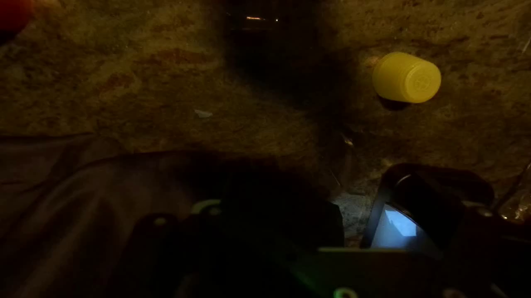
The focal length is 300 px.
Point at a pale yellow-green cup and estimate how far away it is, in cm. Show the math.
Position in the image: (406, 75)
Edges: (374, 70), (439, 86)
Apparent size = sqrt((439 - 374)**2 + (86 - 70)**2) = 67 px
Physical size ~ 9.9 cm
Depth = focal length * physical size / apparent size = 300 * 9.9 / 67 = 44.3 cm
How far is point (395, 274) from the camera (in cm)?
8.7
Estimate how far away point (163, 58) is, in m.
0.466
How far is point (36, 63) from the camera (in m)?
0.459
